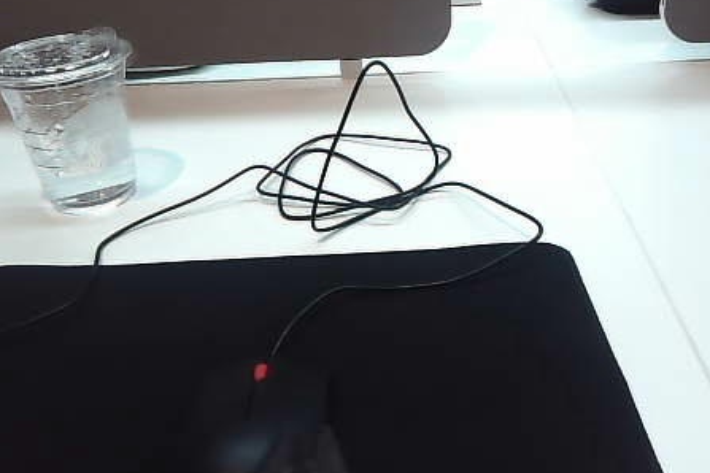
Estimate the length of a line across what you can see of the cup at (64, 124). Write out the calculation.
Physical size: about 12.3 cm
Edge pixels: (50, 37), (80, 213)
Size in pixels = sqrt((80 - 50)^2 + (213 - 37)^2) = 179 px
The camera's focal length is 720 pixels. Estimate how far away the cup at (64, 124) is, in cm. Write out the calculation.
Distance from the camera = focal length * physical size / size in pixels = 720 * 12.3 / 179 = 49.5 cm
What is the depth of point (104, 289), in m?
0.412
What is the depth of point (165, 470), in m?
0.290
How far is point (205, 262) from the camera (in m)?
0.433
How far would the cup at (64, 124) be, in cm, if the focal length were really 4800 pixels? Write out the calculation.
Distance from the camera = focal length * physical size / size in pixels = 4800 * 12.3 / 179 = 329.8 cm
